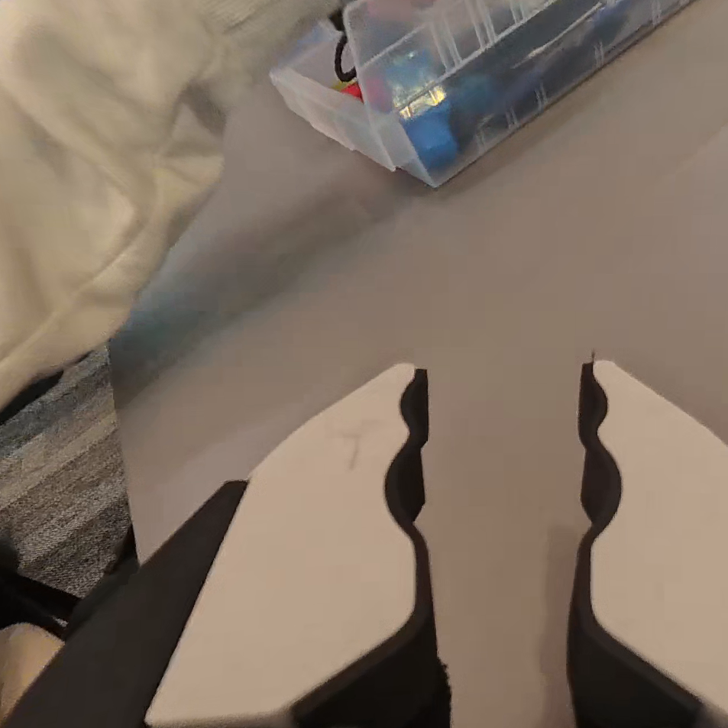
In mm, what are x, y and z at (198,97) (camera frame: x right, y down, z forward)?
(-73, -126, 336)

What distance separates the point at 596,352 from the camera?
0.732 feet

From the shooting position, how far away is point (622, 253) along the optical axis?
0.829ft

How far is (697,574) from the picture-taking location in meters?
0.07

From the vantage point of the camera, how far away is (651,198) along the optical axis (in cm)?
26.7

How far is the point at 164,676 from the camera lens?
0.07 metres

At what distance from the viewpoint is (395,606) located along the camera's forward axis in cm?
7.2

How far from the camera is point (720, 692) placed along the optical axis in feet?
0.18

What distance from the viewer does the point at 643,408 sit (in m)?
0.10

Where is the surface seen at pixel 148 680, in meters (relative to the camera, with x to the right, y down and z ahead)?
(-0.022, 0.034, 0.069)

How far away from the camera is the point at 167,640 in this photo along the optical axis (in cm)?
7.4

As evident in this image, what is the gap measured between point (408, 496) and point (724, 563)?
0.05m

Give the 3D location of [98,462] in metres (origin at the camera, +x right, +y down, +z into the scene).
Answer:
(-0.666, 0.272, 1.811)
